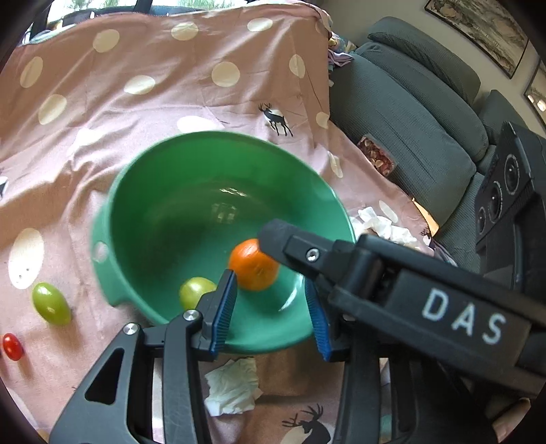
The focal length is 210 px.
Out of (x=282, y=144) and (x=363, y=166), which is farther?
(x=363, y=166)

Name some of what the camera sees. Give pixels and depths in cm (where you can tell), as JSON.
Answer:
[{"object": "red tomato", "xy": [13, 347]}, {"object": "grey sofa", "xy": [410, 102], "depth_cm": 53.1}, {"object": "green fruit", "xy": [196, 292]}, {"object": "pink spotted cloth", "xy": [154, 85], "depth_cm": 31.1}, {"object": "green bowl", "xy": [218, 137], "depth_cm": 20.2}, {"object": "crumpled tissue", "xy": [234, 386], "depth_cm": 12.4}]

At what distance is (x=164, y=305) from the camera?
0.14m

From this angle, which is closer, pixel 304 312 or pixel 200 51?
pixel 304 312

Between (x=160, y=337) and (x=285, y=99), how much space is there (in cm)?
53.4

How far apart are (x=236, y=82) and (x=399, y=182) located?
512 millimetres

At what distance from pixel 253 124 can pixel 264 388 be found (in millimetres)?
447

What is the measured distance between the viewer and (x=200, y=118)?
34.1 cm

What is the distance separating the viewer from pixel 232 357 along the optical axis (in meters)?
0.15

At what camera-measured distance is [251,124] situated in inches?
16.02

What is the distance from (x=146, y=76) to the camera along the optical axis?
301 millimetres

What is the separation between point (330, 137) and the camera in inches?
21.38

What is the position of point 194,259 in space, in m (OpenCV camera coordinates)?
(-0.078, 0.035, 0.192)

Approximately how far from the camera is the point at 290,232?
0.09 meters

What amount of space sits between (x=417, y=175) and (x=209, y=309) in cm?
63.9

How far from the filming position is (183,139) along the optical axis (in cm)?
17.8

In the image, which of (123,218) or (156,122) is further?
(156,122)

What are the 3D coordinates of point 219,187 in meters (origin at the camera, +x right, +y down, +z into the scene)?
(-0.064, -0.042, 0.237)
